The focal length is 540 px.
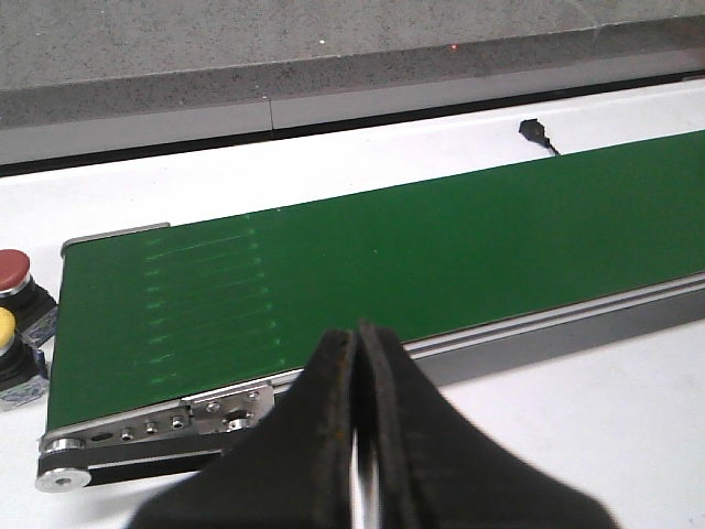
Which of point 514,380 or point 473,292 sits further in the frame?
point 514,380

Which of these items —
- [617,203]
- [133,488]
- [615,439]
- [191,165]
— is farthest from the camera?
[191,165]

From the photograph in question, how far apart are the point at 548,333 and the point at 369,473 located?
32.7 centimetres

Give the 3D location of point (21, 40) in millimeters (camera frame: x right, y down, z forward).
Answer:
(-341, -208, 563)

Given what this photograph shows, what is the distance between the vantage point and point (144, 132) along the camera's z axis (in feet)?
1.882

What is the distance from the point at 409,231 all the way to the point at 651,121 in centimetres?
40.1

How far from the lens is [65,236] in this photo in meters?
0.506

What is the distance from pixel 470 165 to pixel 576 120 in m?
0.158

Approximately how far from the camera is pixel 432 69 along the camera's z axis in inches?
23.51

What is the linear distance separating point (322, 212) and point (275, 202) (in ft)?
0.398

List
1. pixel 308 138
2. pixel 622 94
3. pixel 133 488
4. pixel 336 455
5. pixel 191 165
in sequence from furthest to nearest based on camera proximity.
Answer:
pixel 622 94
pixel 308 138
pixel 191 165
pixel 133 488
pixel 336 455

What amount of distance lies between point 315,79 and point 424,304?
303 millimetres

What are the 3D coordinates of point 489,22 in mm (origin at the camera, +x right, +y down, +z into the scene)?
(153, -247, 615)

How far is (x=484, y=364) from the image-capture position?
40.4cm

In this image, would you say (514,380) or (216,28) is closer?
(514,380)

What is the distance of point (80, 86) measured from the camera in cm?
51.7

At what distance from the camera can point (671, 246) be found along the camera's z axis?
0.427 meters

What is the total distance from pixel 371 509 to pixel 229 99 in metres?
0.521

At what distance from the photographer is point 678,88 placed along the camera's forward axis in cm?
69.1

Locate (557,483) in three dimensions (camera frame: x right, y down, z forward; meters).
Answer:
(0.023, 0.027, 0.062)

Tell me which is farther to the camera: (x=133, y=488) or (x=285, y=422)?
(x=133, y=488)

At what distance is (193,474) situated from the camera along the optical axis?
1.191ft

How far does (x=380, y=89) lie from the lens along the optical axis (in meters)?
0.605
